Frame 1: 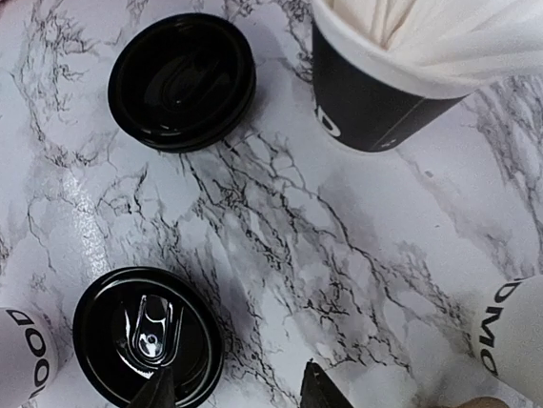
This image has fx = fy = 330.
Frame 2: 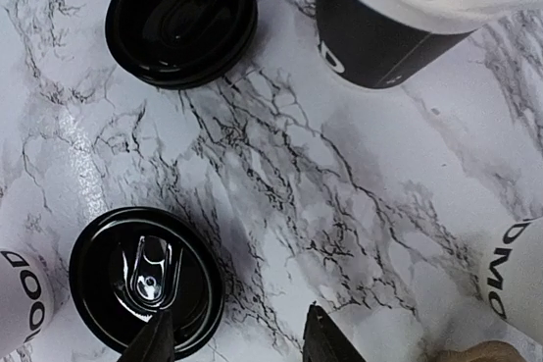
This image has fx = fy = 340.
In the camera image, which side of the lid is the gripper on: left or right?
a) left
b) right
b
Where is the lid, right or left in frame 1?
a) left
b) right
a
